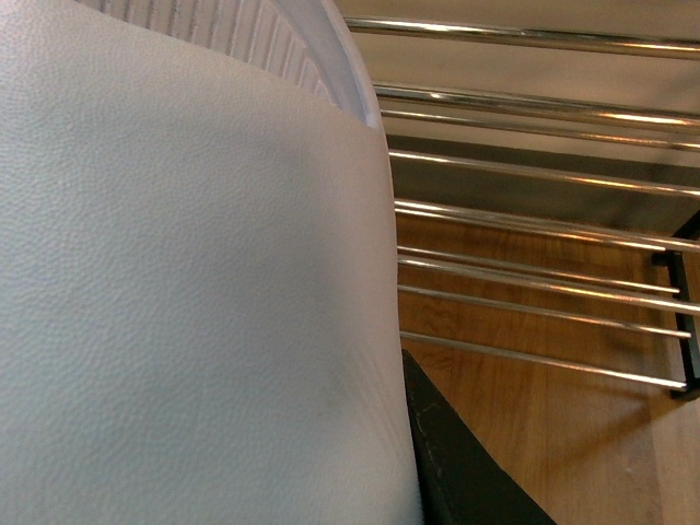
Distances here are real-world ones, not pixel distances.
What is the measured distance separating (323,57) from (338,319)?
0.058 metres

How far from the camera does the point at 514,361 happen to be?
0.539 m

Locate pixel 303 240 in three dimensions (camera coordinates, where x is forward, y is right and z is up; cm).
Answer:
(6.7, -0.7, 0.4)

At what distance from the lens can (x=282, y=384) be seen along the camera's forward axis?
6.2 cm

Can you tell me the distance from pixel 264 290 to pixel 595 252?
639mm

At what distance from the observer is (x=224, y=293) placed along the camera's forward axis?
0.060m

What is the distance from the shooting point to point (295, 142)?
0.227 feet

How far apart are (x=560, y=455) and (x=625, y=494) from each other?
7.1 centimetres

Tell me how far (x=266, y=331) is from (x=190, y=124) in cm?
3.2

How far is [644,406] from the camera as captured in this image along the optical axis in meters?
0.503

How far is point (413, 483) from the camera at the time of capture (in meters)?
0.069

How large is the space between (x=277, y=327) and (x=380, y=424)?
2.5 centimetres

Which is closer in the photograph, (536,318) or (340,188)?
(340,188)

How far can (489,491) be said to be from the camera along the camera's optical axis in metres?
0.061

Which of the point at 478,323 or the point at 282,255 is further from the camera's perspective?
the point at 478,323

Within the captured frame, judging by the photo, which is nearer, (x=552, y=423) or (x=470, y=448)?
(x=470, y=448)

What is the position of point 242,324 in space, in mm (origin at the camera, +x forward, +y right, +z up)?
(61, -15, -8)

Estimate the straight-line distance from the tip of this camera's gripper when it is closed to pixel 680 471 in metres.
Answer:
0.550

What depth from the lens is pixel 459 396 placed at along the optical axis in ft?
1.714

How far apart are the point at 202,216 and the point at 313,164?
0.064ft

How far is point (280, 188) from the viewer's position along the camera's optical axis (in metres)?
0.066

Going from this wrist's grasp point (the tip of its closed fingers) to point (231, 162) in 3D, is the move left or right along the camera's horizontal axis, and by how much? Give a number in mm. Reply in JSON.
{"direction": "left", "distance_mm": 25}

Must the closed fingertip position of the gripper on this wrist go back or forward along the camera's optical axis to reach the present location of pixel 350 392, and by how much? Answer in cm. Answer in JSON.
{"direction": "back", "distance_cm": 3.2}

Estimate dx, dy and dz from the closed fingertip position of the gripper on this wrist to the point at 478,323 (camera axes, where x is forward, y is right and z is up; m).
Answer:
(0.462, 0.158, -0.049)

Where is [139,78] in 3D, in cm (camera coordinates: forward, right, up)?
(6.2, -3.0, 2.7)
